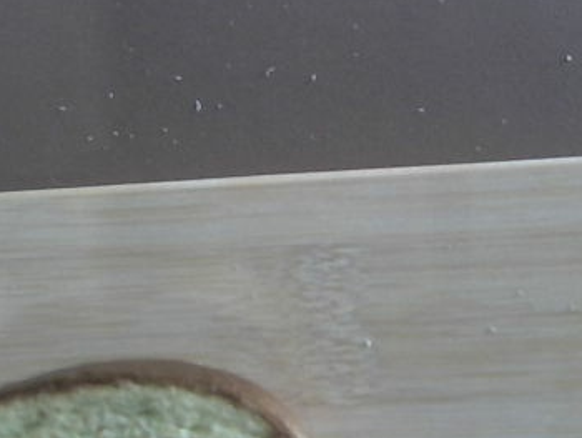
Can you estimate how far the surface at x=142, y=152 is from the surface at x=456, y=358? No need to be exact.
4 inches.
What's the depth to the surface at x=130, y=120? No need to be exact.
8 inches.
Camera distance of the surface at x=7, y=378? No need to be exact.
7 inches.
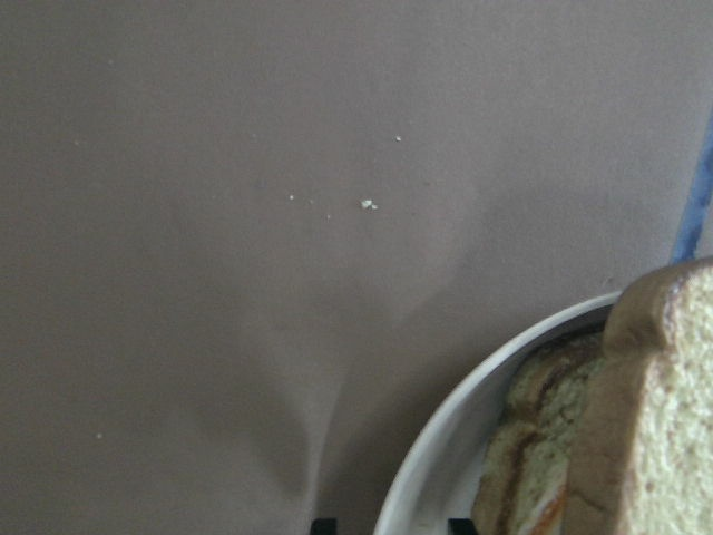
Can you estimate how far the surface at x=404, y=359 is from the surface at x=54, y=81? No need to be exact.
5 inches.
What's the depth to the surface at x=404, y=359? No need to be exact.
7 inches.
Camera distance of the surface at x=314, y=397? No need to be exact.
7 inches.
